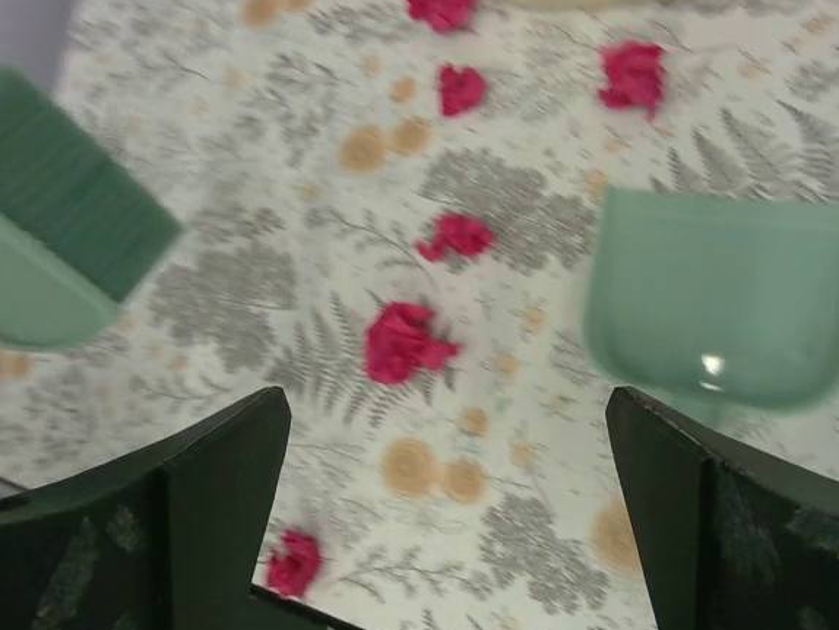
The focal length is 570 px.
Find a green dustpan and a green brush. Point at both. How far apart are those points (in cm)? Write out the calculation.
Green dustpan: pixel (725, 298), depth ≈ 33.1 cm
Green brush: pixel (72, 233), depth ≈ 29.6 cm
Gap in the image plane ≈ 35.9 cm
Depth gap = 33.1 − 29.6 = 3.5 cm
Straight-line distance = √(gap in the image plane² + depth gap²) = √(35.9² + 3.5²) = 36.1 cm
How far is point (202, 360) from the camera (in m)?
0.466
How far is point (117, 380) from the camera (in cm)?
49.8
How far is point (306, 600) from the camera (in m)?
0.405
